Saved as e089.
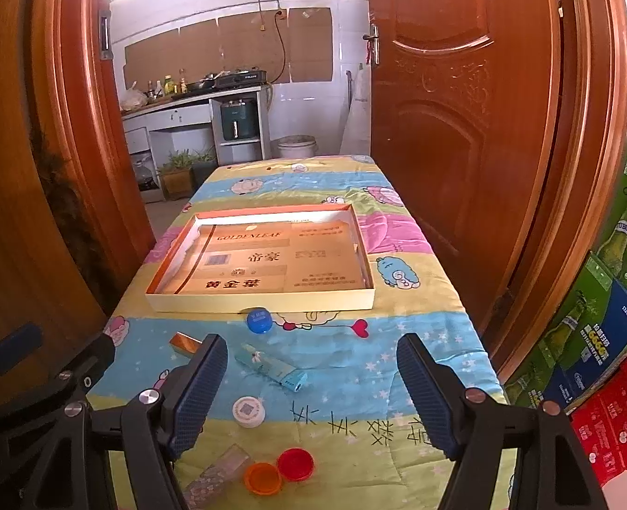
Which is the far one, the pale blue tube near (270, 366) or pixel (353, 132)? pixel (353, 132)
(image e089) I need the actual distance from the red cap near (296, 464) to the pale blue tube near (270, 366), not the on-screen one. approximately 4.3 inches
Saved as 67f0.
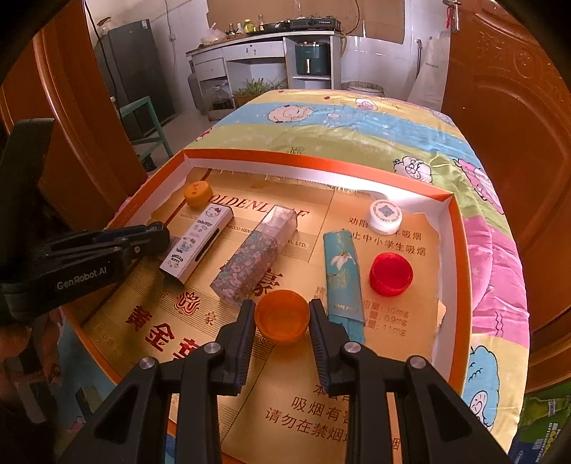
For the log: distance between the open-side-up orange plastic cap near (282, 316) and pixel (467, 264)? approximately 5.0 inches
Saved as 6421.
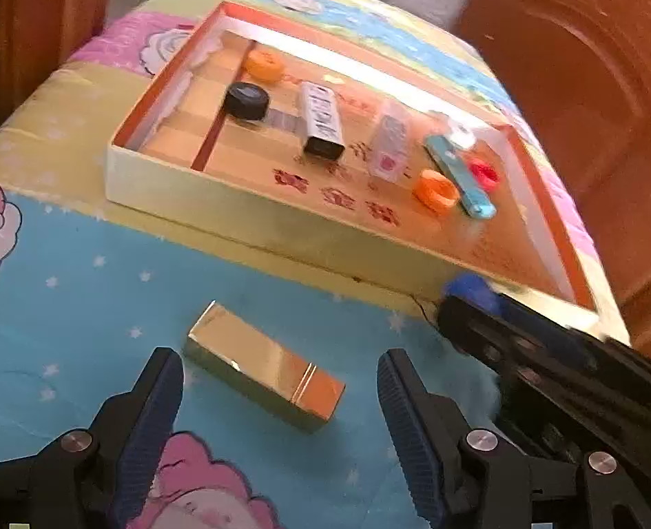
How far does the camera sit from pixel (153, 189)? approximately 6.8 inches
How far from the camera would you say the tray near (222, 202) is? approximately 7.0 inches
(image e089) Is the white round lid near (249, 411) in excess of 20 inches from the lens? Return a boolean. false
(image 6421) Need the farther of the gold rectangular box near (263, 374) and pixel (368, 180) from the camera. pixel (368, 180)
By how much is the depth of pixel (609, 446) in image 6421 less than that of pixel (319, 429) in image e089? 5.5 inches
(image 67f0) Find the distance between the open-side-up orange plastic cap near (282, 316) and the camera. approximately 4.6 inches
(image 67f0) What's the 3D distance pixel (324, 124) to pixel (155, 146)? approximately 59.4 inches
